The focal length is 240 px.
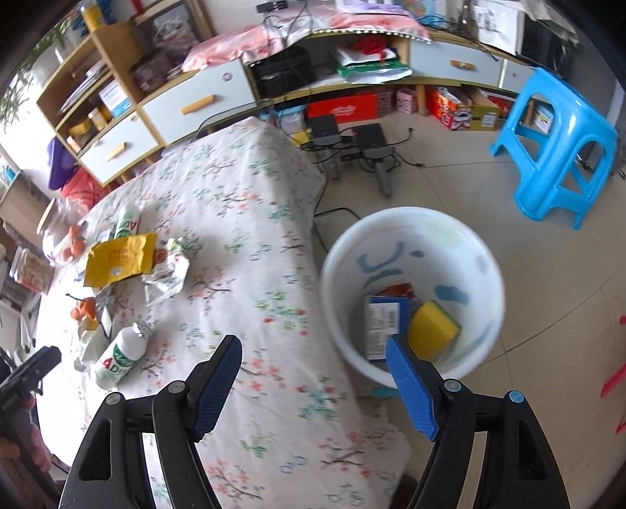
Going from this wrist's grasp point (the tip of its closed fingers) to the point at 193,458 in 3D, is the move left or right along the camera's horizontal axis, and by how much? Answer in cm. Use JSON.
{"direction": "left", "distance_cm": 3.2}

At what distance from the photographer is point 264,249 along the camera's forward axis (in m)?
0.240

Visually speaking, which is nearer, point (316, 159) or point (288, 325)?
point (288, 325)

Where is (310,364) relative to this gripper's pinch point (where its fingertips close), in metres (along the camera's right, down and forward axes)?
(-0.004, 0.035, 0.056)

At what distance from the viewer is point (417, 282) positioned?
0.365 metres

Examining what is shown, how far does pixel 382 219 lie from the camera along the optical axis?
9.78 inches

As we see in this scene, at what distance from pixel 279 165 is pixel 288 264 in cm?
17.6

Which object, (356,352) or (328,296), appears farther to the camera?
(328,296)

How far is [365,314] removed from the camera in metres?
0.317

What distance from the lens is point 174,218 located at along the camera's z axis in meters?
0.293

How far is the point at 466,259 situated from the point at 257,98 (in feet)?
2.518

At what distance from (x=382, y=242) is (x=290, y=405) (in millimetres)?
210

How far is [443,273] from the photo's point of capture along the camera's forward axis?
0.970ft

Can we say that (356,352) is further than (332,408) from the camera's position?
Yes

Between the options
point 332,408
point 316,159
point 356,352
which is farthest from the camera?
point 316,159

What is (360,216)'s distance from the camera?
24.50 inches

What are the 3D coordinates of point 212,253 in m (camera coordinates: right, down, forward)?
(-0.114, -0.025, 0.252)

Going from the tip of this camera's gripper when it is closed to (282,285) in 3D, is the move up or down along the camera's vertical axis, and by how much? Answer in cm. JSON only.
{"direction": "up", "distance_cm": 2.7}

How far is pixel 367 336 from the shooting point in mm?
284

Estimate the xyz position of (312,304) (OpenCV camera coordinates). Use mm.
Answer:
(-2, 25, 210)

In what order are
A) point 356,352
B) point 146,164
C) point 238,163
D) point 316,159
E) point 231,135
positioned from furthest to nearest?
point 146,164
point 316,159
point 231,135
point 238,163
point 356,352

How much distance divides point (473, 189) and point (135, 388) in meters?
0.907

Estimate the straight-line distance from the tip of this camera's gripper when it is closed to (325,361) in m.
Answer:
0.066

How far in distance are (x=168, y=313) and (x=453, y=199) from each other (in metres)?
0.728

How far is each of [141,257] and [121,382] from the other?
0.161 meters

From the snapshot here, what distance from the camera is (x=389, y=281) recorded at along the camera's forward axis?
375 mm

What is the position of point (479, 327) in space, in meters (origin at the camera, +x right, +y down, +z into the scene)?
(0.170, 0.053, 0.203)
